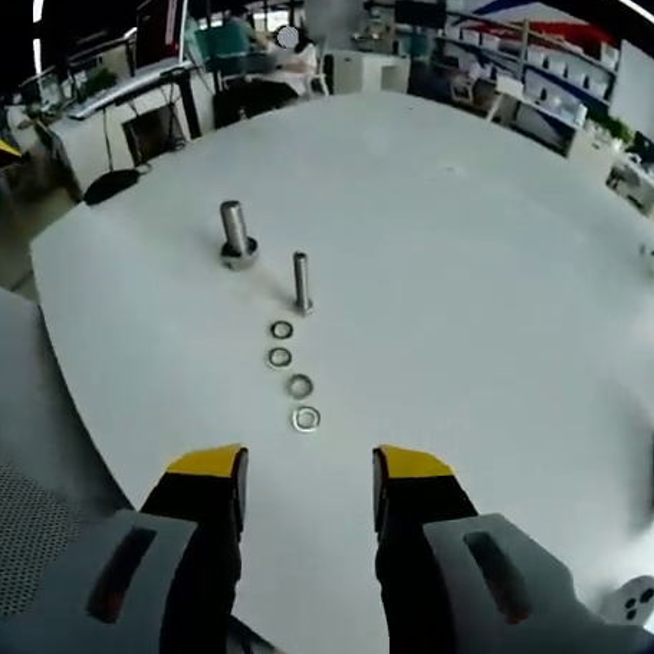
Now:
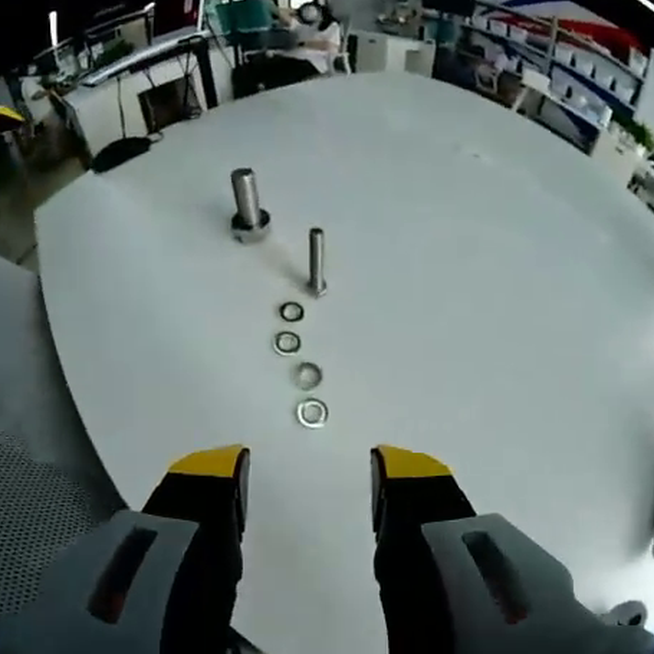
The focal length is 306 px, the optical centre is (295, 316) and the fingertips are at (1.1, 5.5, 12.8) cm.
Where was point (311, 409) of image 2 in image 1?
[305, 416]
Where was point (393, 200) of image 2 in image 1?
[372, 220]
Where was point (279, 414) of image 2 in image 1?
[274, 422]
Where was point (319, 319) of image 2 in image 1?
[308, 335]
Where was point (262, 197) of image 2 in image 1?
[249, 226]
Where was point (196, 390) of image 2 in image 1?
[196, 404]
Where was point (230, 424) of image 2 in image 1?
[230, 434]
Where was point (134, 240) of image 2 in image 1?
[129, 270]
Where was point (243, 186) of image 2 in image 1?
[231, 217]
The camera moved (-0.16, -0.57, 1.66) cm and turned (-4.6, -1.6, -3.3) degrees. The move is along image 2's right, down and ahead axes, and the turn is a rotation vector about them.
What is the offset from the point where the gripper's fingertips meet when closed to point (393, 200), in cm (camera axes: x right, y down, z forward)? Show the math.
Match in image 1: (372, 220)
Lens distortion: too large to triangulate
Estimated depth ≈ 29.2 cm
Right of the camera ≈ 10.2 cm
Down from the camera ≈ -12.2 cm
From the fingertips = (right, down, depth) − fingertips = (10.2, -12.2, 29.2) − (1.1, 5.5, 12.8) = (9.1, -17.7, 16.4) cm
Between the fingers? no
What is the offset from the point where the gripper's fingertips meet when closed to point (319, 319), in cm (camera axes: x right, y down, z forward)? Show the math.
Match in image 1: (308, 335)
Lens distortion: small
With the camera's turn undone = (308, 335) rotated by (4.6, 1.6, 3.3) degrees = (316, 311)
Parallax in y = 311 − 319 = -8 px, too small to triangulate
Estimated depth ≈ 21.5 cm
Right of the camera = (x − centre x) × depth ÷ focal length = (319 − 295) × 21.5 ÷ 306 = 1.7 cm
Down from the camera = (y − centre y) × depth ÷ focal length = (319 − 316) × 21.5 ÷ 306 = 0.2 cm
From the fingertips = (right, down, depth) − fingertips = (1.7, 0.2, 21.5) − (1.1, 5.5, 12.8) = (0.6, -5.3, 8.7) cm
Between the fingers? no
